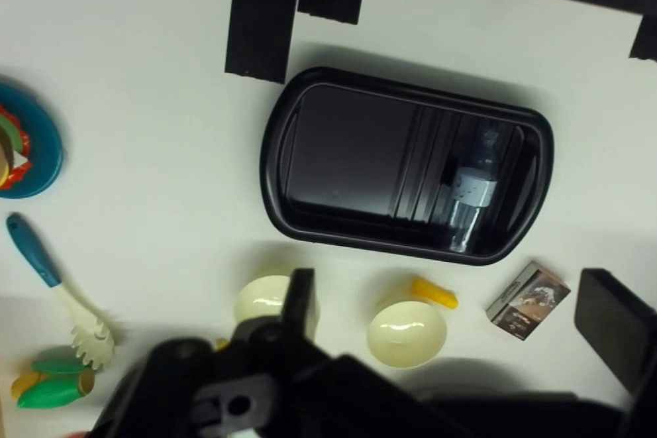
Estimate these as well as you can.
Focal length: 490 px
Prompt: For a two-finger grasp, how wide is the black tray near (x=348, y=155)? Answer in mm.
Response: approximately 149 mm

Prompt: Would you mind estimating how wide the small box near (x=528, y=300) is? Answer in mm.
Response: approximately 48 mm

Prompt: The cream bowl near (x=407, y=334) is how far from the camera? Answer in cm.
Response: approximately 50.5 cm

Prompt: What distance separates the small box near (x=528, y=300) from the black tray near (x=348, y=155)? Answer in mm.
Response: approximately 233 mm

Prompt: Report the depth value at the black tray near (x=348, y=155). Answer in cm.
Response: approximately 42.7 cm

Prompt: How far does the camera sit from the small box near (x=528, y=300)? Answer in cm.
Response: approximately 48.6 cm

